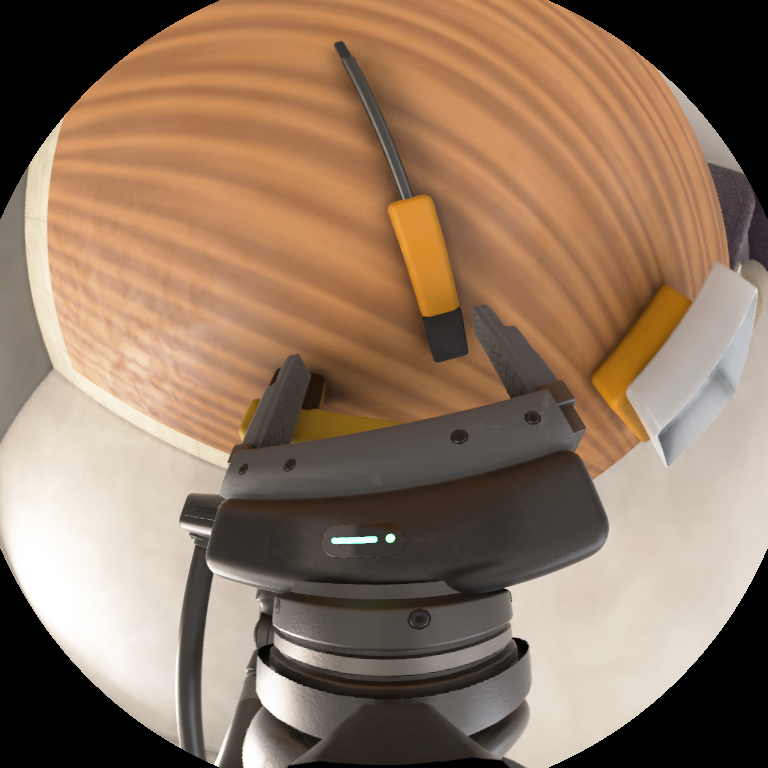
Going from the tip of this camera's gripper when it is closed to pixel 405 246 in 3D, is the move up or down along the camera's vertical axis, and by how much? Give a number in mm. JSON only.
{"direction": "up", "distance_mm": 52}

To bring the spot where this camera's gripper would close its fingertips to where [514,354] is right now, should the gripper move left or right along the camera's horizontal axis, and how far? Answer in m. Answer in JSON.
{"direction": "right", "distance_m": 0.054}

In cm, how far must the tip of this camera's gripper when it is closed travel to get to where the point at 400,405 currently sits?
9.6

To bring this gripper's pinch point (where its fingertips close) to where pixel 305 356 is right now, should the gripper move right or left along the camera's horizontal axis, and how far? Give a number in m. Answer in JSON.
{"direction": "left", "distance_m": 0.065}

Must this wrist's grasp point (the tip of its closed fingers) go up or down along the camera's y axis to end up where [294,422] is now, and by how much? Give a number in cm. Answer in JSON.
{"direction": "down", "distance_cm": 4.7}

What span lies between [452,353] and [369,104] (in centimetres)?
17.1

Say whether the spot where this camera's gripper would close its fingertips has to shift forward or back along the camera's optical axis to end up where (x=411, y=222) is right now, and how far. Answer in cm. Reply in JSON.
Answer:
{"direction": "back", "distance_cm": 3.4}

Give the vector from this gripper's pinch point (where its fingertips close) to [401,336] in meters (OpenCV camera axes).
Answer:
(0.012, -0.010, 0.035)

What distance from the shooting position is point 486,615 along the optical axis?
0.100ft

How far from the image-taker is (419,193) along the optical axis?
0.394 feet

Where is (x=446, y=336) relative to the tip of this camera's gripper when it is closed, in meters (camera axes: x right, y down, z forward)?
(0.042, -0.007, 0.014)

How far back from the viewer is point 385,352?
19.7 cm

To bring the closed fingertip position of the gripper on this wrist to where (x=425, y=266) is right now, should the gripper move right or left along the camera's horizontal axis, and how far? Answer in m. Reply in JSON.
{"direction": "right", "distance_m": 0.024}

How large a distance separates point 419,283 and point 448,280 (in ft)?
0.059

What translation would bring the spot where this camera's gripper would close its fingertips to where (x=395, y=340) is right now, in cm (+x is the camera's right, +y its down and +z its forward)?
(0.8, -0.7, 3.7)

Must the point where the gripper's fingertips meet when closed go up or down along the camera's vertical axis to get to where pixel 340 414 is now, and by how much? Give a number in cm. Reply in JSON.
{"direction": "down", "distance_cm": 4.8}

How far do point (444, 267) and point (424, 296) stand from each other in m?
0.022

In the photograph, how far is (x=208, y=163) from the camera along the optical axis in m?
0.090

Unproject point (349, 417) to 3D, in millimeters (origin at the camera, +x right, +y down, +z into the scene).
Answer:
(-25, 24, 177)

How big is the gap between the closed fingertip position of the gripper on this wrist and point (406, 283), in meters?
0.045
